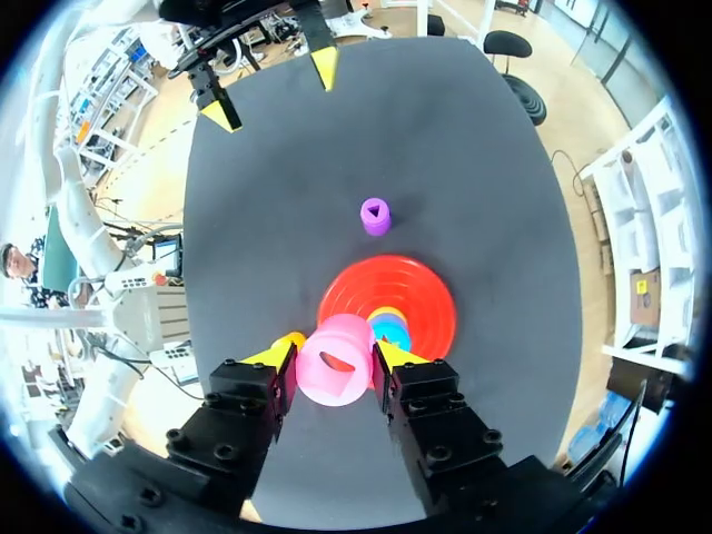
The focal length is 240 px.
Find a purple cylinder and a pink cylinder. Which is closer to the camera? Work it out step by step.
Purple cylinder: at (374, 210), depth: about 26.4 cm
Pink cylinder: at (329, 383), depth: about 8.7 cm
Compare the depths: 8.7 < 26.4
Closer: pink cylinder
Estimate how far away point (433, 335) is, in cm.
25.4
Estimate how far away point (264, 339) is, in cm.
31.9
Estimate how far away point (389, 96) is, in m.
0.321
